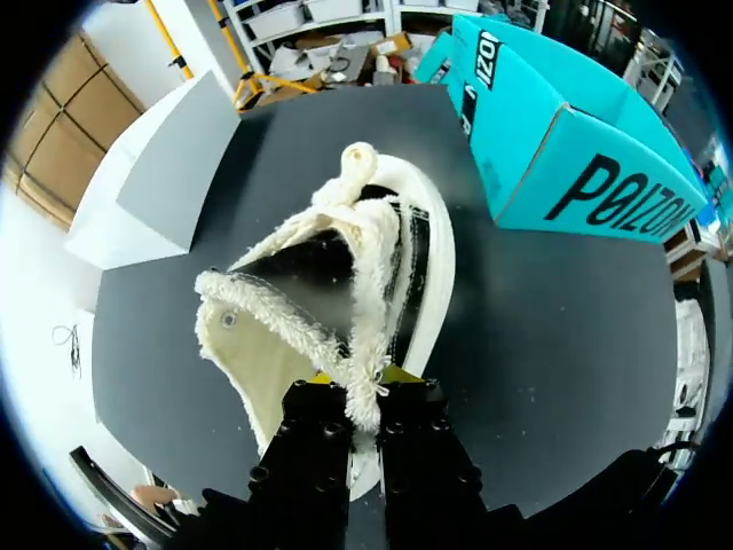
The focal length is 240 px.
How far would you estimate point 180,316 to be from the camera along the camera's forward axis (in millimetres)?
239

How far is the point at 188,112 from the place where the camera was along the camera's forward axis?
223 mm

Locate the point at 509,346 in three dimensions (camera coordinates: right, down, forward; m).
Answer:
(0.131, 0.069, 0.186)

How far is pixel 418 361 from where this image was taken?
158 mm

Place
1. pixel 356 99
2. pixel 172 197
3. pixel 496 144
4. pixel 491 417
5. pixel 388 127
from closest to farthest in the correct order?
pixel 491 417 → pixel 496 144 → pixel 172 197 → pixel 388 127 → pixel 356 99

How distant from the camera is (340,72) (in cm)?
113.9

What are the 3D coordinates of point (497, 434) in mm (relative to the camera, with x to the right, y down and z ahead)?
(119, 149, 159)

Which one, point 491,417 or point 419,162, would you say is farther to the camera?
point 419,162

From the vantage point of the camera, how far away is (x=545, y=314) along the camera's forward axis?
0.621ft

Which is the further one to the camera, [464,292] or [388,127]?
[388,127]

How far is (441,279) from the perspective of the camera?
151 mm

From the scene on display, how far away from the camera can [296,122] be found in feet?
1.080

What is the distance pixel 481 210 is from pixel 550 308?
0.421ft

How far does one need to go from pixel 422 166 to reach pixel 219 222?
27.1cm

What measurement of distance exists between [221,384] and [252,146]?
0.347m

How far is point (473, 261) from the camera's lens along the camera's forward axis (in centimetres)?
21.8

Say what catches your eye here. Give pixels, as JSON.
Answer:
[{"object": "shoe", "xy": [367, 262]}, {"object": "teal shoebox", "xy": [573, 150]}]

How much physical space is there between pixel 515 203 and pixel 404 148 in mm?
159
